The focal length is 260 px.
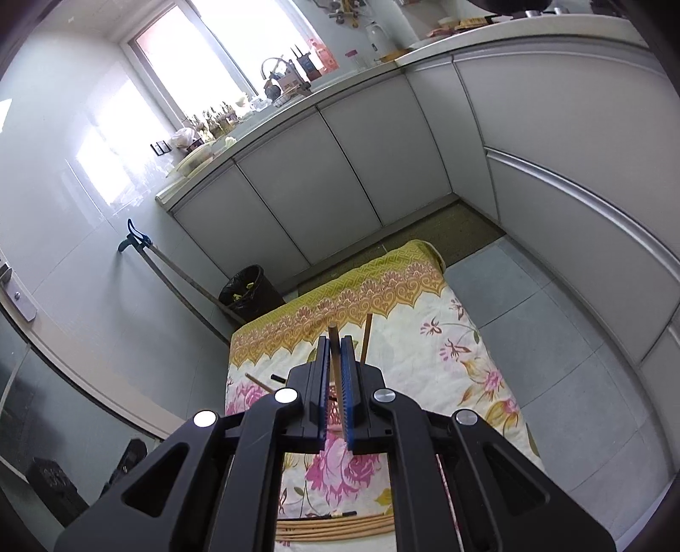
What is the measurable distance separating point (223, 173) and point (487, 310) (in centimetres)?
112.8

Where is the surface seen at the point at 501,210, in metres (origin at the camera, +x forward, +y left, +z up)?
(0.784, -0.599, 0.254)

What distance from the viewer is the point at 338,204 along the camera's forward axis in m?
1.126

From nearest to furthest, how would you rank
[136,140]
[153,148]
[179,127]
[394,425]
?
[394,425] < [136,140] < [153,148] < [179,127]

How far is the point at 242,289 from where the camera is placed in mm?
1184

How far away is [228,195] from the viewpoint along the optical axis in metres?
1.022

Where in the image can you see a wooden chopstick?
(334,357)

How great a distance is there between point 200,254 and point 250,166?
48.2 centimetres

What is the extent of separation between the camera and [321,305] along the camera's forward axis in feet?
2.170

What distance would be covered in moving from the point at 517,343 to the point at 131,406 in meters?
1.011

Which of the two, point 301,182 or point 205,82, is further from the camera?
point 205,82

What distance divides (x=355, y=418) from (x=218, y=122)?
5.677 feet

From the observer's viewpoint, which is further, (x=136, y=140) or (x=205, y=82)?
(x=205, y=82)

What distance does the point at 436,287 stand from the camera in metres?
0.522

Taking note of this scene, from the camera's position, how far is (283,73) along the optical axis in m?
1.145

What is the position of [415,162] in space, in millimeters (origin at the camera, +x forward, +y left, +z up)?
(1045, -358, 526)

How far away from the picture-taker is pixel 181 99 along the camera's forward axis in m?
1.204

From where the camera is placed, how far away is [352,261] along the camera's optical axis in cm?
127.5
